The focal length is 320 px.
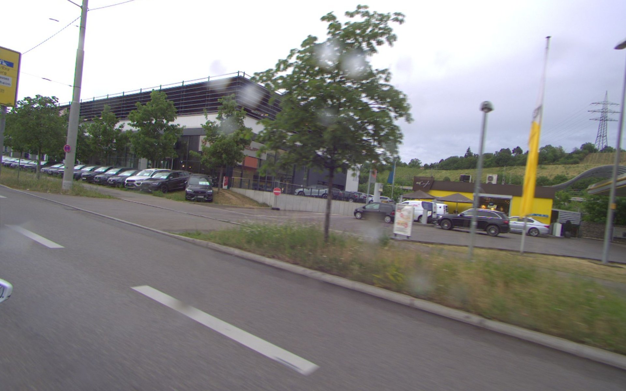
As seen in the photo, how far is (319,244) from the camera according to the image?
27.0ft

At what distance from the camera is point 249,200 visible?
2564cm

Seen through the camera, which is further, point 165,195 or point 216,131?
point 216,131

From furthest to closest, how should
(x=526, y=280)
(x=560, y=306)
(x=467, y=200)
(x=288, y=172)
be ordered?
1. (x=467, y=200)
2. (x=288, y=172)
3. (x=526, y=280)
4. (x=560, y=306)

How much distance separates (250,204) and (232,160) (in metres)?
5.00

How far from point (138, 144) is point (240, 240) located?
85.9ft

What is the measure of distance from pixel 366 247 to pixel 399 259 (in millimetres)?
815

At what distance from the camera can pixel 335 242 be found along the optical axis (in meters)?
8.72

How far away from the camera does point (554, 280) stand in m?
6.12

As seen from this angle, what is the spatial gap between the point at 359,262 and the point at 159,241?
531 cm

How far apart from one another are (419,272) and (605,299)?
10.7ft

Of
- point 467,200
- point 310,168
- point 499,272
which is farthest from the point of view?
point 467,200

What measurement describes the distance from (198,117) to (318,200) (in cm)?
2028

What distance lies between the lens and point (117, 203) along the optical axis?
16532 millimetres

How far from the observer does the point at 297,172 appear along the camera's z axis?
8438 millimetres

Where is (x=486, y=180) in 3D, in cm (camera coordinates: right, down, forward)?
(1864, -250, 3474)

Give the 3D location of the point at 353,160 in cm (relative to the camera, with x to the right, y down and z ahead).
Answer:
(92, -99, 754)

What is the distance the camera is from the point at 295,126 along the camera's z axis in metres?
8.00

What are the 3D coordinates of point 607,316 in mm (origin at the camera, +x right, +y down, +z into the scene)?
(4273, 1580, 4684)

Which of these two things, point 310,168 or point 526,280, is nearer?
point 526,280

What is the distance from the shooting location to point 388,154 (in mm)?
9392

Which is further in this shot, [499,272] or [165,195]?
[165,195]

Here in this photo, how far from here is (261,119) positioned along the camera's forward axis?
7981 millimetres
